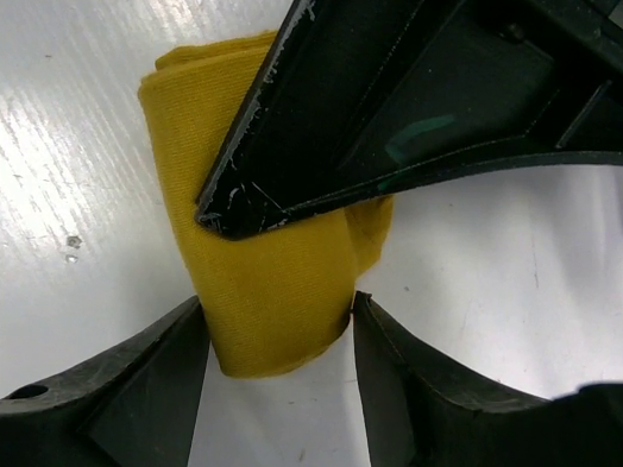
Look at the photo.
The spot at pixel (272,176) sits 11 cm from the camera.
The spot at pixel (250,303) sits 13 cm from the camera.
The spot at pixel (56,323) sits 14 cm from the camera.
